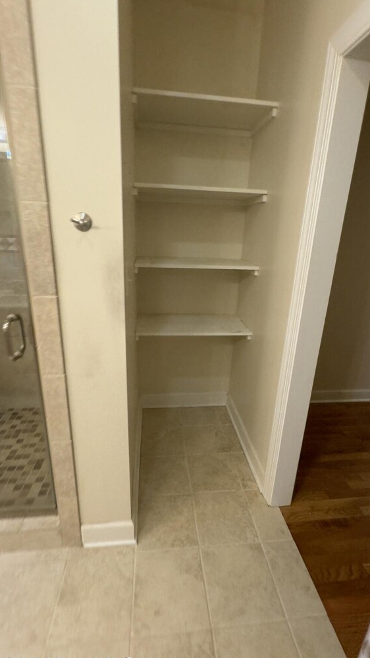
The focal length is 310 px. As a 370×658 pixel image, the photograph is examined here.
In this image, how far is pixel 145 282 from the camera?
84.2 inches

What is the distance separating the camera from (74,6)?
0.83 metres

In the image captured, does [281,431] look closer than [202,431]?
Yes

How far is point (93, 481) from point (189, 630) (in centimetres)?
63

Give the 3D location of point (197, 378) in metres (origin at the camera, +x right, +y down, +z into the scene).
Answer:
(0.09, 0.38, 2.44)

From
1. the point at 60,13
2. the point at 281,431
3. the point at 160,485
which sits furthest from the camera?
the point at 160,485

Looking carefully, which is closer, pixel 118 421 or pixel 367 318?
pixel 118 421

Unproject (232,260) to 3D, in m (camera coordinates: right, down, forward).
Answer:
(0.32, -0.46, 2.10)

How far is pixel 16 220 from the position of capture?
3.45ft

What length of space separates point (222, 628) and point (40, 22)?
79.2 inches

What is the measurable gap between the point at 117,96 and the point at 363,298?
2.14 m

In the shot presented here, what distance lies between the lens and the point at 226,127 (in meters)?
1.85

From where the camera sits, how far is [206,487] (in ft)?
5.77

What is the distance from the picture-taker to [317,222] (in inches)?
46.5

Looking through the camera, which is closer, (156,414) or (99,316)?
(99,316)

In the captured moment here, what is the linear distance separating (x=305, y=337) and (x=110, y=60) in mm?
1164

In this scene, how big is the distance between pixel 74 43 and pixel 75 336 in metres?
0.85

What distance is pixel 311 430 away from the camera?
228cm

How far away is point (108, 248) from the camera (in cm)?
102

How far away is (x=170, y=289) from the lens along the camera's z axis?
218 cm

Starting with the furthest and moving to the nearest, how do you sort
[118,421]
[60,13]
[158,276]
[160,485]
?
1. [158,276]
2. [160,485]
3. [118,421]
4. [60,13]

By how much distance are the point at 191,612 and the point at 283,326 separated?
119 centimetres

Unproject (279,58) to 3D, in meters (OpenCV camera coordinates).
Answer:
(0.45, -1.30, 1.50)
